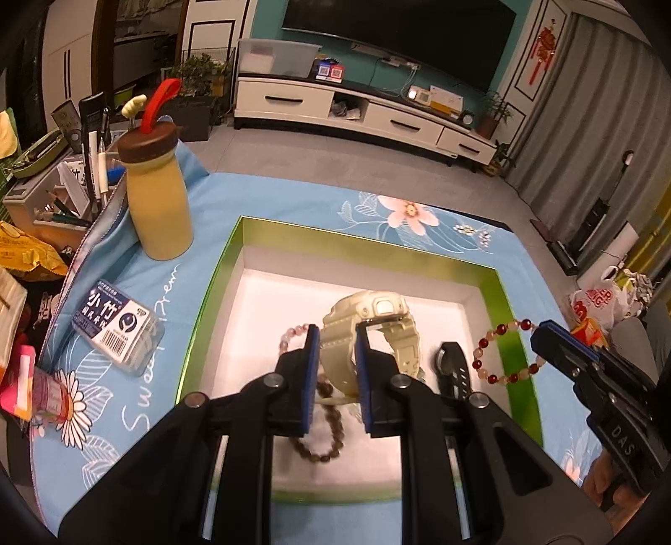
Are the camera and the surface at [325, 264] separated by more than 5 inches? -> yes
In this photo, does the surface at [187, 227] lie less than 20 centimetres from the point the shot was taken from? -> no
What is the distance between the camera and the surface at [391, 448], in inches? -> 6.9 inches.
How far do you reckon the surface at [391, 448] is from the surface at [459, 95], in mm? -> Around 2318 millimetres, point to point.
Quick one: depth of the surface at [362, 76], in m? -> That's 1.508 metres.
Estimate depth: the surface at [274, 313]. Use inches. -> About 9.3 inches from the camera.
